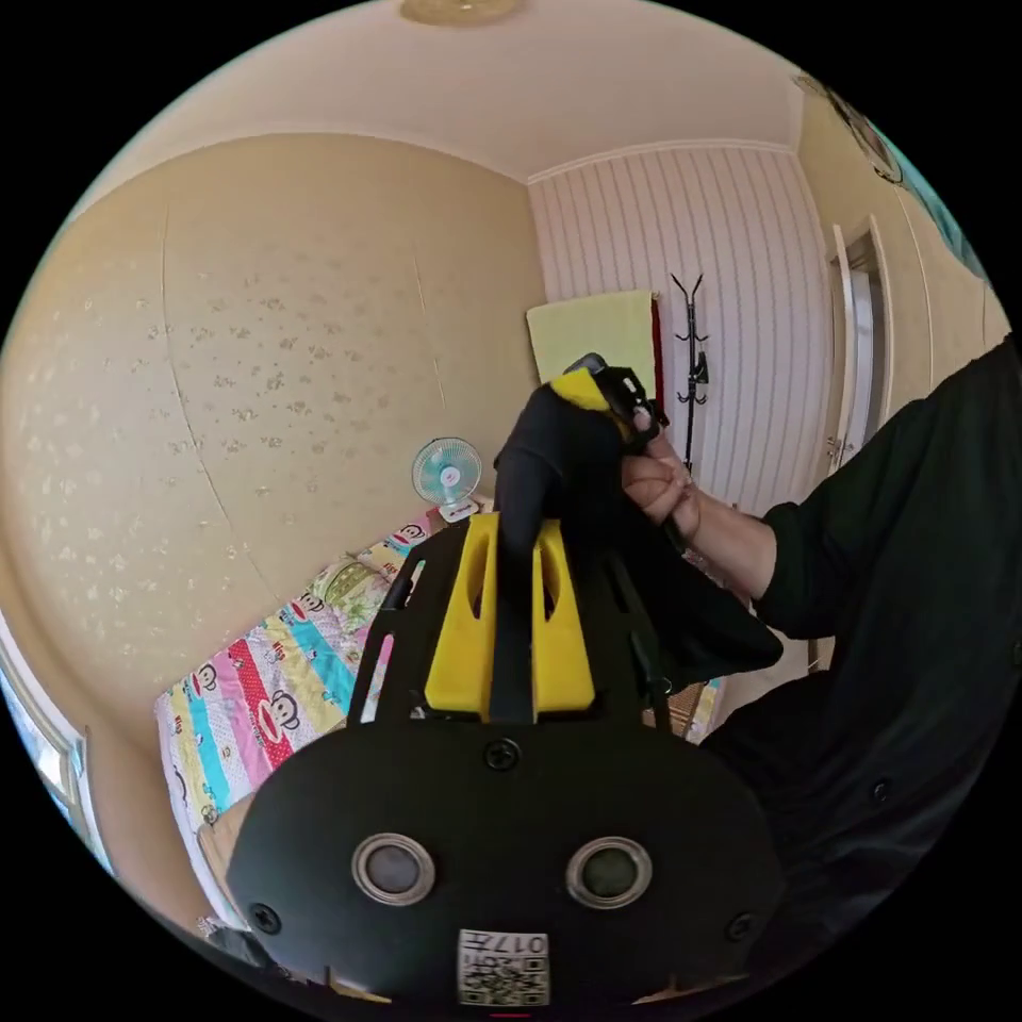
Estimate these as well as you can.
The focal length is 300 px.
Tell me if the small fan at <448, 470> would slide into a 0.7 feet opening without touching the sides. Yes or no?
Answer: no
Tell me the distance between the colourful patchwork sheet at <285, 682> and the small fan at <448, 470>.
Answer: 4 feet
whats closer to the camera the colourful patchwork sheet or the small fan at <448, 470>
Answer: the colourful patchwork sheet
